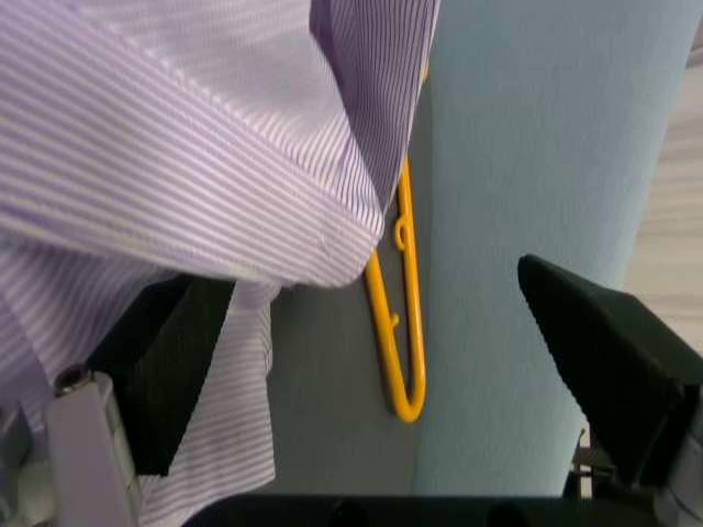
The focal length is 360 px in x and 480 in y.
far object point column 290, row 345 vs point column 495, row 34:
Point column 495, row 34.
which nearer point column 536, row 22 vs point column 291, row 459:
Point column 291, row 459.
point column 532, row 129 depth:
352 mm.
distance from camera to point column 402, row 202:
296 mm.
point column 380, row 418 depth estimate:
274 mm.
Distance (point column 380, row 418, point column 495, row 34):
338 mm.
